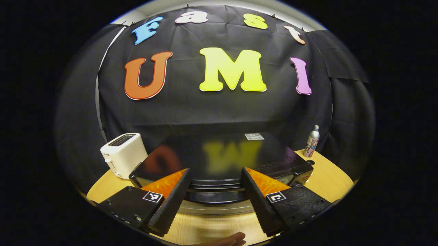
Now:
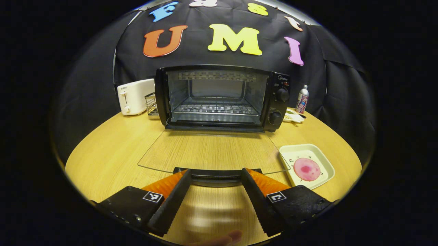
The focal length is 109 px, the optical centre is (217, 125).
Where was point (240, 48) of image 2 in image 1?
[240, 84]
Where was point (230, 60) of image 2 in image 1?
[229, 103]
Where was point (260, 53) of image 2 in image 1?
[264, 88]
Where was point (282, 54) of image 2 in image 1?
[289, 84]
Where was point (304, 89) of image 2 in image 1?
[315, 131]
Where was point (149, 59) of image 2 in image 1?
[132, 102]
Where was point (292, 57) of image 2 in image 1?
[300, 86]
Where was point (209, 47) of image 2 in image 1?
[201, 86]
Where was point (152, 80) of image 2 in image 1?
[139, 137]
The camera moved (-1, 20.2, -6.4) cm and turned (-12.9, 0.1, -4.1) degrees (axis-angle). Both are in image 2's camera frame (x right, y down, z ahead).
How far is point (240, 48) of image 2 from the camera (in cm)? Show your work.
Match in image 1: (240, 84)
Lens distortion: too large to triangulate
Depth by eye ~ 47.7 cm
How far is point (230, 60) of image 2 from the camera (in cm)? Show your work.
Match in image 1: (229, 103)
Lens distortion: too large to triangulate
Depth by eye ~ 51.5 cm
